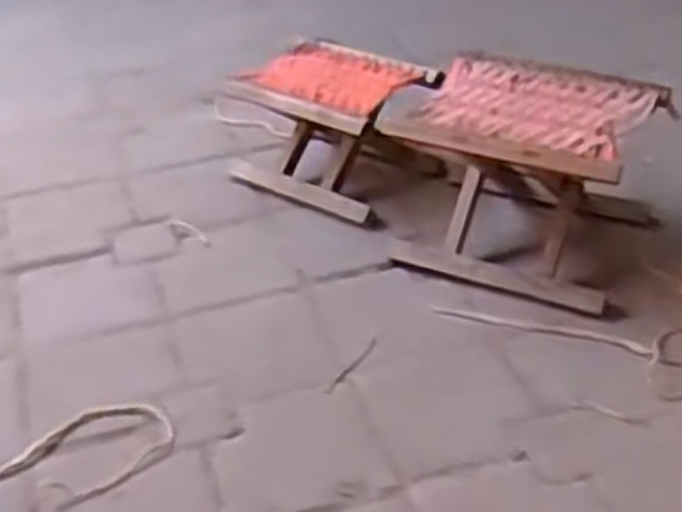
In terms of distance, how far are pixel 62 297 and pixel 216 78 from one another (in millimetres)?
778

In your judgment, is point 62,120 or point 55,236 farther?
point 62,120

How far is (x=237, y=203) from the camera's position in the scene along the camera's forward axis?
5.920ft

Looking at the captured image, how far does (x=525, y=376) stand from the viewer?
139.0 cm

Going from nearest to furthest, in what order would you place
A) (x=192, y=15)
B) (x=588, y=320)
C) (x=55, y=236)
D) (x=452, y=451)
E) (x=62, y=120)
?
(x=452, y=451), (x=588, y=320), (x=55, y=236), (x=62, y=120), (x=192, y=15)

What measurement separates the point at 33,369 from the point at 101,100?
0.87 meters

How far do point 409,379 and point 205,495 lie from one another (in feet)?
1.02

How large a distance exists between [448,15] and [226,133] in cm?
66.4

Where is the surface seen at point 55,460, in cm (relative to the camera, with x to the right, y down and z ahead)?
(-34.6, 24.7, 129.3)

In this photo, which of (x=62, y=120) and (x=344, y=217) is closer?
(x=344, y=217)

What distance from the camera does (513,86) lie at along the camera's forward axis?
1577 mm

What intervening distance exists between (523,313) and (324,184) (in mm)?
423

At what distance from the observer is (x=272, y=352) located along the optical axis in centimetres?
144.4

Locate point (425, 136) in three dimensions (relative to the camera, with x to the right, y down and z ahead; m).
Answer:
(0.118, -0.167, 1.489)

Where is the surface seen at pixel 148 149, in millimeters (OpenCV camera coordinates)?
(-358, -197, 1965)

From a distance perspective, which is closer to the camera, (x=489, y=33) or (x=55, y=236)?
(x=55, y=236)

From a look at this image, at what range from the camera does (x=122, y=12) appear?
2.58 m

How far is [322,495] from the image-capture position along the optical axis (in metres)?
1.23

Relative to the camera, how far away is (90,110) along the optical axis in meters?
2.12

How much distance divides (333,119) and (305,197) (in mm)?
175

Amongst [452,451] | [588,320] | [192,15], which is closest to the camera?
[452,451]

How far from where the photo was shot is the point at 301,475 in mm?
1255

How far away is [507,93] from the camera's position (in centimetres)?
155.5
